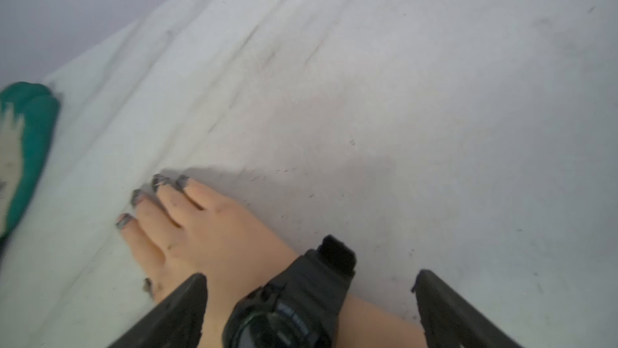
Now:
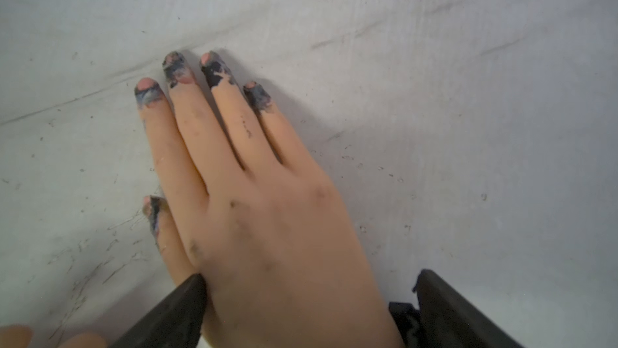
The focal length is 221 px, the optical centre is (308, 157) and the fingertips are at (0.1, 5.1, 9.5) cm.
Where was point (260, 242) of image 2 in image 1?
[193, 260]
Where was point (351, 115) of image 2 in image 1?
[246, 153]
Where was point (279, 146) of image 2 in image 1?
[196, 201]
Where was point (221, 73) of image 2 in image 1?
[158, 183]
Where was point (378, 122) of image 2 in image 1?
[263, 145]
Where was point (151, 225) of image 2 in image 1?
[150, 294]
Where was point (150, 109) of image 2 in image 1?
[125, 228]
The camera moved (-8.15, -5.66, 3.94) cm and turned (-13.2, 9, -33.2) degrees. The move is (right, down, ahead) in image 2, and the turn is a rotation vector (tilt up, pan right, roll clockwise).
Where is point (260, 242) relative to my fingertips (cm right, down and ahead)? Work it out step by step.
Same point in image 1: (193, 260)
Lens distortion: small
With the camera's turn undone = (193, 260) rotated by (13.2, -9, 33.2) degrees = (125, 121)
Disparity in x = 125 − 260 = -135 px
Pixels from centre = 125 − 308 = -183 px
Depth = (focal length × move right − pixels from centre × move ahead) / disparity = (221 × (-8.15) − (-183) × 3.94) / (-135) = (-1801.15 − (-721.02)) / (-135) = -1080.13 / (-135) = 8.0 cm
Right of the camera ≈ -1.8 cm
Down from the camera ≈ 2.9 cm
From the fingertips = (right, down, depth) − fingertips = (-1.8, 2.9, 8.0) − (0.1, 5.1, 9.5) = (-1.9, -2.2, -1.5) cm
If I closed now, would that point be between the fingertips? no
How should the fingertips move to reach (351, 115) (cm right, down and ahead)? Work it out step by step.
Same point in image 1: (246, 153)
Lens distortion: small
With the camera's turn undone = (246, 153) rotated by (13.2, -9, 33.2) degrees = (233, 54)
Disparity in x = 233 − 351 = -118 px
Pixels from centre = 233 − 308 = -75 px
Depth = (focal length × move right − pixels from centre × move ahead) / disparity = (221 × (-8.15) − (-75) × 3.94) / (-118) = (-1801.15 − (-295.5)) / (-118) = -1505.65 / (-118) = 12.8 cm
Right of the camera = (x − centre x) × depth / focal length = (351 − 308) × 12.8 / 221 = 2.5 cm
Down from the camera = (y − centre y) × depth / focal length = (115 − 157) × 12.8 / 221 = -2.4 cm
From the fingertips = (right, down, depth) − fingertips = (2.5, -2.4, 12.8) − (0.1, 5.1, 9.5) = (2.4, -7.5, 3.3) cm
If I closed now, would that point be between the fingertips? no
